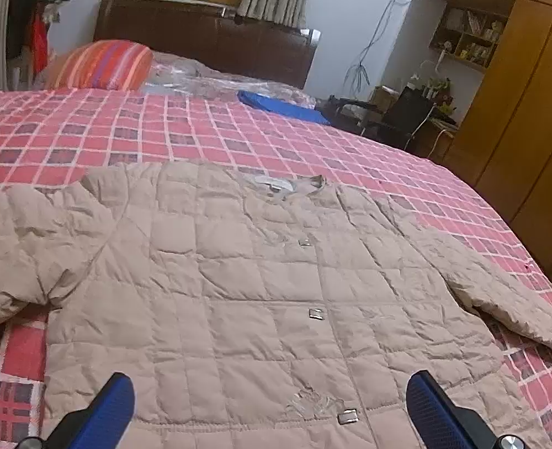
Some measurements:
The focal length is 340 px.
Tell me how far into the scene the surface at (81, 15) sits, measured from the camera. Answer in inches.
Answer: around 84.9 inches
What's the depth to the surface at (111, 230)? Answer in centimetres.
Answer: around 29.8 centimetres
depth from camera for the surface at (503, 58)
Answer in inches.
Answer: around 60.9 inches
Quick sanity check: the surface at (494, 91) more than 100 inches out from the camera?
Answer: no
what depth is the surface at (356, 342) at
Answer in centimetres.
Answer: around 28.2 centimetres
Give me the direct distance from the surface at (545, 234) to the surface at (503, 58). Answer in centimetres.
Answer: around 108.5 centimetres
